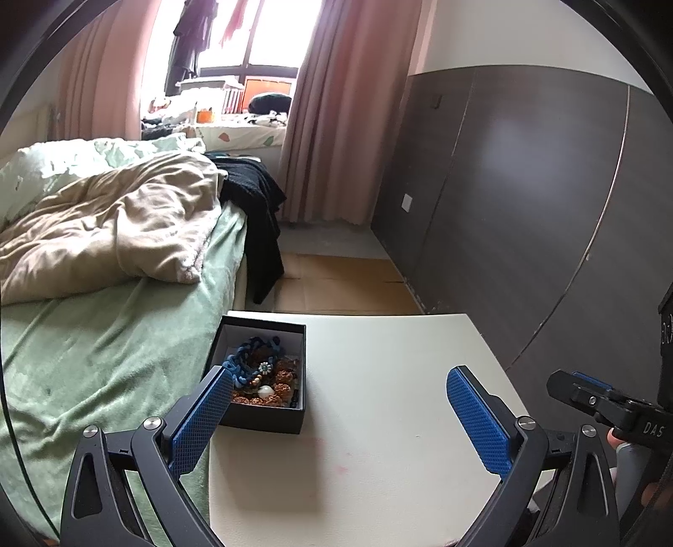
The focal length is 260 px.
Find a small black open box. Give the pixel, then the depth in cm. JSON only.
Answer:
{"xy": [275, 415], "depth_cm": 21.5}

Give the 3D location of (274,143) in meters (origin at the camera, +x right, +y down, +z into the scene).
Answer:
(-0.402, -0.933, 1.398)

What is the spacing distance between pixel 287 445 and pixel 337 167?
154.2 centimetres

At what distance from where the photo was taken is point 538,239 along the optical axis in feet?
1.934

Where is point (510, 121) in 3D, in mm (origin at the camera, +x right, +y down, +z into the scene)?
(605, -601, 607)

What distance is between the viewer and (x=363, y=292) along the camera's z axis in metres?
1.237

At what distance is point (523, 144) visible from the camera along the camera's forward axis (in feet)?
1.919

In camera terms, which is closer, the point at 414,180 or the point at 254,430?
the point at 254,430

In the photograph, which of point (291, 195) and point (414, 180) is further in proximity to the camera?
point (291, 195)

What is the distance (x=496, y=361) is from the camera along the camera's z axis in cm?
38.1

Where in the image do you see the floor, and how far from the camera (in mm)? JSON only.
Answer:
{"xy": [344, 282], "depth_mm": 1268}

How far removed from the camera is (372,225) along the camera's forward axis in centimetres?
181.6

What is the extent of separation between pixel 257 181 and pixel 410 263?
85.9 centimetres

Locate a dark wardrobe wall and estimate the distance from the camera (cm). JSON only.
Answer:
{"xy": [525, 189], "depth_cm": 61.5}

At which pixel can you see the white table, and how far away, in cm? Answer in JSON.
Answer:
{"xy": [378, 400], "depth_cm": 30.2}

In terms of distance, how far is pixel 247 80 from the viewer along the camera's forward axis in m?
1.600

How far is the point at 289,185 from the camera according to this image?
1.474m

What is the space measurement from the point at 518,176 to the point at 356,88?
3.547ft

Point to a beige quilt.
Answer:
(113, 227)

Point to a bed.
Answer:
[105, 337]

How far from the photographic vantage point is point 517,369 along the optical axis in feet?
2.124

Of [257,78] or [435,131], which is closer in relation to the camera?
[435,131]

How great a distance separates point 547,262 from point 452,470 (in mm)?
641
